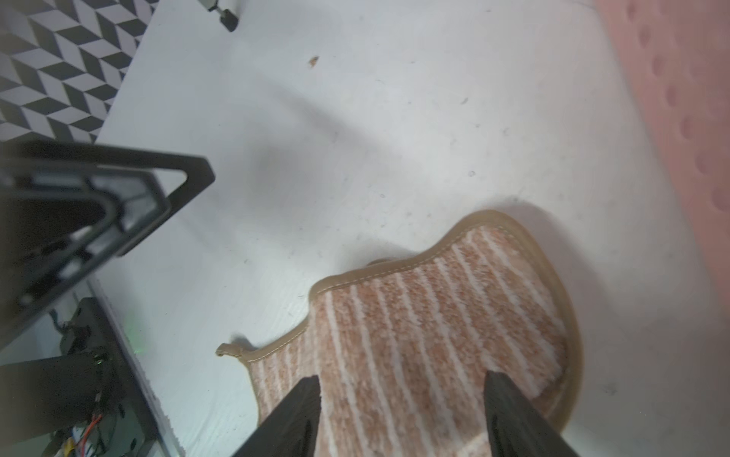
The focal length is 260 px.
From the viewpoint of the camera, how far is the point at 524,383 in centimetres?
11.6

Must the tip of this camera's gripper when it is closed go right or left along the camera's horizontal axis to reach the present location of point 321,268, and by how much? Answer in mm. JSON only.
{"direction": "left", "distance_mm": 39}

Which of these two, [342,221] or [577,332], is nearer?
[577,332]

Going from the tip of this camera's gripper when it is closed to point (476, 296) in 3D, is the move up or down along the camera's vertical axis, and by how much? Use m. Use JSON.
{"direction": "up", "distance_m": 0.020}

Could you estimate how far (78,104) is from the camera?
329 millimetres

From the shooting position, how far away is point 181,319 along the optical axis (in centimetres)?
22.7

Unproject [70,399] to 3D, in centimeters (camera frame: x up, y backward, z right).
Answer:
(-13.8, -22.8, -26.9)

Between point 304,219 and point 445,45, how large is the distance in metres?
0.148

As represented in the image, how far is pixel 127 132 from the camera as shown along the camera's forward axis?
31.9cm

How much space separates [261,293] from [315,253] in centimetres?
5.6

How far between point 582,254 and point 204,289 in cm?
26.9

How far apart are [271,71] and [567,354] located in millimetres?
285

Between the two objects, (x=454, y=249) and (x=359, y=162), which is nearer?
(x=454, y=249)

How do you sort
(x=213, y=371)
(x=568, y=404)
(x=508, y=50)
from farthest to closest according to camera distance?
(x=213, y=371) → (x=508, y=50) → (x=568, y=404)

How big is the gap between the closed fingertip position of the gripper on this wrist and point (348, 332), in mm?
43

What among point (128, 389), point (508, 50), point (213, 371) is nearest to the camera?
point (508, 50)

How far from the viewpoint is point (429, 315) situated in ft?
0.446

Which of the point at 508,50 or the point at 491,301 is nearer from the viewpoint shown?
the point at 491,301

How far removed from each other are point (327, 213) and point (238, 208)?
0.091 meters

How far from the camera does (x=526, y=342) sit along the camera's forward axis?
122 millimetres

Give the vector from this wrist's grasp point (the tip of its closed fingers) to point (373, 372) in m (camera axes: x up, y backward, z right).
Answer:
(-0.013, -0.032, -0.004)

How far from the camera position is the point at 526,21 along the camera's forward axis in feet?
0.505

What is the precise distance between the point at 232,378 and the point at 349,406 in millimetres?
124

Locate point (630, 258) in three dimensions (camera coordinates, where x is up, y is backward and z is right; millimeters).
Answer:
(-11, -118, 121)

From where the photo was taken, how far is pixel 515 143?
145 mm

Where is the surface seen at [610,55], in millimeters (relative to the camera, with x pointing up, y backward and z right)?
(87, -134, 126)

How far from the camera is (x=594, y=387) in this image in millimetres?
117
